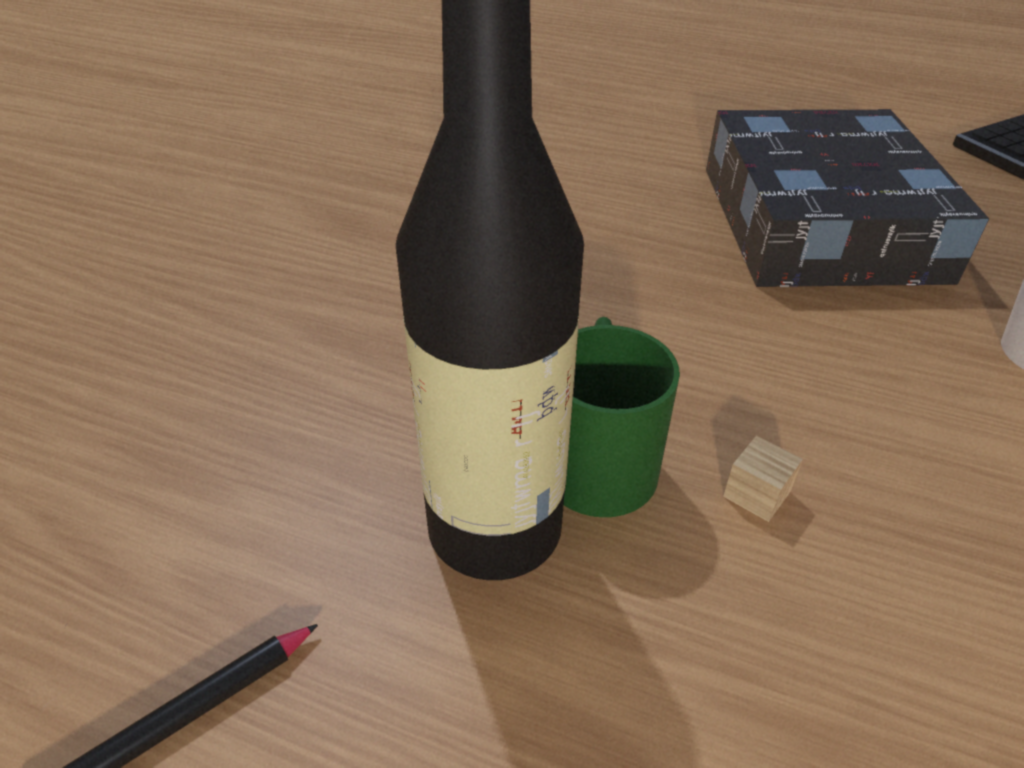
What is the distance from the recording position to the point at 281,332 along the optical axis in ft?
1.853

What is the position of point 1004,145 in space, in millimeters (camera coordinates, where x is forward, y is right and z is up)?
(752, 476, 230)

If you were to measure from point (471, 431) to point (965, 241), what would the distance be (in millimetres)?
453

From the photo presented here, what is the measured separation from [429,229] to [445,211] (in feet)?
0.034

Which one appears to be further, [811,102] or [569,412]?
[811,102]

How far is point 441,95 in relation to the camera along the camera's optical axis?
87.4 centimetres

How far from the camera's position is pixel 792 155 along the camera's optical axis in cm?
64.1

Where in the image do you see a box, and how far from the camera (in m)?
(839,199), 0.589 m

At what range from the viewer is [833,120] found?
2.265 feet

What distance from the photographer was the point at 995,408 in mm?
510

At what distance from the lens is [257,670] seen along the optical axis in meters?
0.365

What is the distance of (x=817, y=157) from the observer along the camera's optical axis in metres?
0.639

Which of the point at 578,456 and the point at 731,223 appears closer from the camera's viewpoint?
the point at 578,456

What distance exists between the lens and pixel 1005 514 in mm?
447

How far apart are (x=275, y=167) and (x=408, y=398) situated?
35.7cm

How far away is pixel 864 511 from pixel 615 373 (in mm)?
163

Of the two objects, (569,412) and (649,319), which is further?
(649,319)

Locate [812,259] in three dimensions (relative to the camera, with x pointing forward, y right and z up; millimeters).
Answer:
(591, 228, 95)
